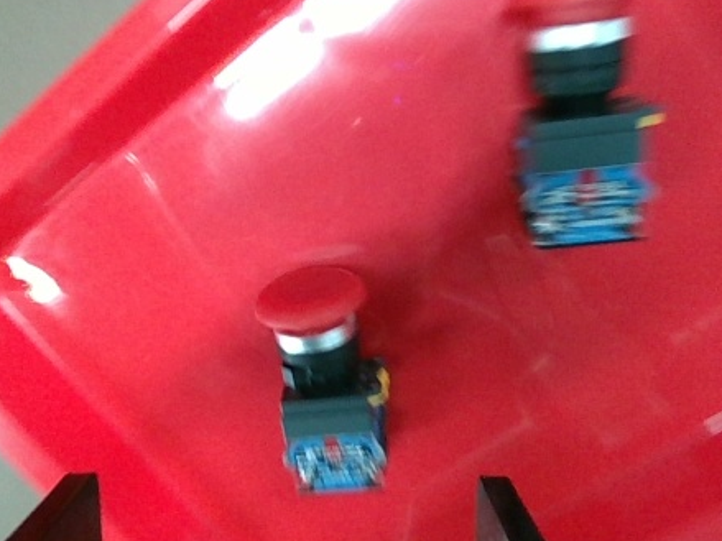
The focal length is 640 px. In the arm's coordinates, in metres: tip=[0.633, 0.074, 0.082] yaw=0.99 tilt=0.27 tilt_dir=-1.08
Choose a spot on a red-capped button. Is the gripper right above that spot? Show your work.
Red-capped button: at (310, 300)
Going straight down, the gripper lands at: (319, 384)
Gap right in the picture ≈ -0.004 m
Gap up in the picture ≈ 0.028 m
Picture right, in the arm's axes = (cos(yaw), sin(yaw)) = (cos(0.99), sin(0.99)) = (0.549, 0.836)
Picture up, in the arm's axes = (-sin(yaw), cos(yaw)) = (-0.836, 0.549)
Move = gap right × picture right + gap up × picture up = -0.004 × (0.549, 0.836) + 0.028 × (-0.836, 0.549) = (-0.026, 0.012) m
Goal = tip + move = (0.633, 0.074) + (-0.026, 0.012) = (0.607, 0.086) m
Distance to move = √((-0.026)² + 0.012²) = 0.029 m
Lined up (within 0.02 m)? 0.029 ≥ 0.02, so no
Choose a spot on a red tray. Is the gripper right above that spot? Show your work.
Red tray: at (310, 101)
Going straight down, the gripper lands at: (319, 384)
Gap right in the picture ≈ -0.007 m
Gap up in the picture ≈ 0.090 m
Picture right, in the arm's axes = (cos(yaw), sin(yaw)) = (cos(0.99), sin(0.99)) = (0.549, 0.836)
Picture up, in the arm's axes = (-sin(yaw), cos(yaw)) = (-0.836, 0.549)
Move = gap right × picture right + gap up × picture up = -0.007 × (0.549, 0.836) + 0.090 × (-0.836, 0.549) = (-0.079, 0.044) m
Goal = tip + move = (0.633, 0.074) + (-0.079, 0.044) = (0.554, 0.118) m
Distance to move = √((-0.079)² + 0.044²) = 0.090 m
Lined up (within 0.02 m)? 0.090 ≥ 0.02, so no
